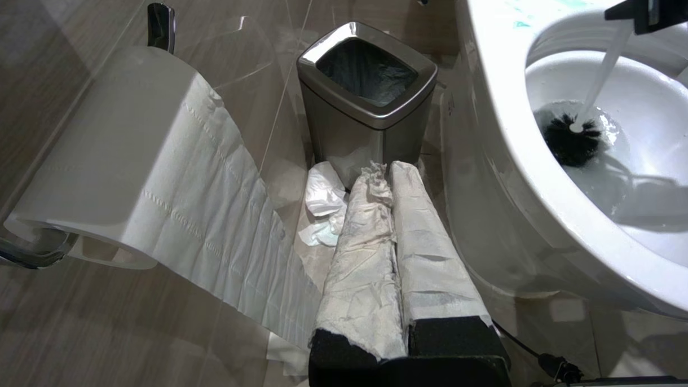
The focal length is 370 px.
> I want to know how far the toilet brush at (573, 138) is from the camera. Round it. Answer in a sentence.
It's about 60 cm away.
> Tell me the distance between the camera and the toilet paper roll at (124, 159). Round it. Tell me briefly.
18 cm from the camera.
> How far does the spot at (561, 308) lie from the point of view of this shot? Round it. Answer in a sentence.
The camera is 70 cm from the spot at (561, 308).
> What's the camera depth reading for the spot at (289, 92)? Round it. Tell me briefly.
69 cm.
